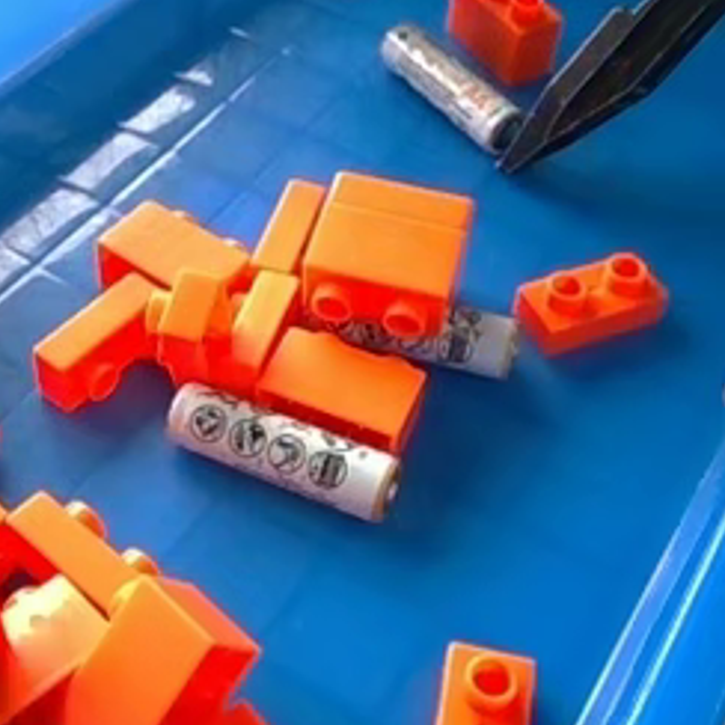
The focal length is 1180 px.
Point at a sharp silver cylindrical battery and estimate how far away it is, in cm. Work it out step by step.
Pixel: (334, 470)
Opposite edges: (169, 408), (394, 494)
Size in the image = √((394 − 169)² + (494 − 408)²) = 241 px
Physical size ≈ 4.5 cm
Distance from the camera = focal length × physical size ÷ size in the image = 1180 × 4.5 ÷ 241 = 22.0 cm
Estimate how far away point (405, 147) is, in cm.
29.1
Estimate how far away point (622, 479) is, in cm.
22.6
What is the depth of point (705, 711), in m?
0.140
